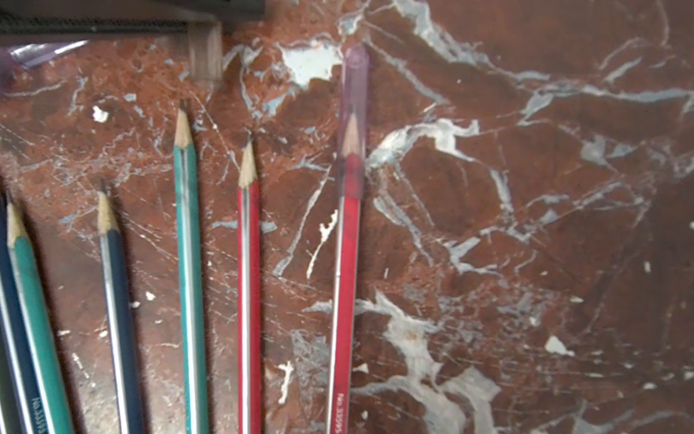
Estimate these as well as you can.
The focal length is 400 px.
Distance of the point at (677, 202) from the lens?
roughly 13.8 centimeters
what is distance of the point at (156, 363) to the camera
roughly 12.9 centimeters
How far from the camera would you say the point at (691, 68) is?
roughly 14.5 centimeters
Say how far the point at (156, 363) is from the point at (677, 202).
roughly 17.5 centimeters
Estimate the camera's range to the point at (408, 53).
roughly 14.7 centimeters
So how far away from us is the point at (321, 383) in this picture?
roughly 12.8 centimeters
